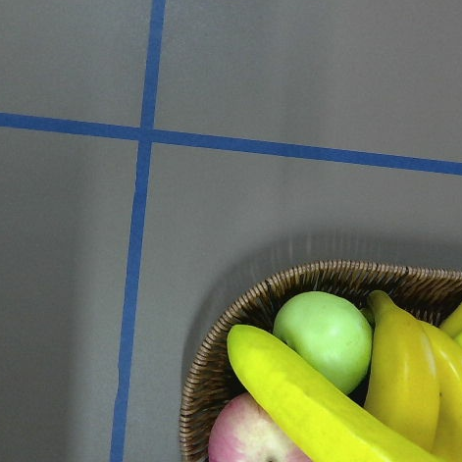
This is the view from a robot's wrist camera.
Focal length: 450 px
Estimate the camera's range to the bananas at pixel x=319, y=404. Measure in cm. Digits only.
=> 25.8
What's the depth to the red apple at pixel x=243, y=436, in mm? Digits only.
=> 284
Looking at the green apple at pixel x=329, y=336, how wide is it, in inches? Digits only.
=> 2.6
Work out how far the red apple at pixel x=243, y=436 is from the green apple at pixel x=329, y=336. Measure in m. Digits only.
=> 0.083
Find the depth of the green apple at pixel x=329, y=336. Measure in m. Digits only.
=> 0.295
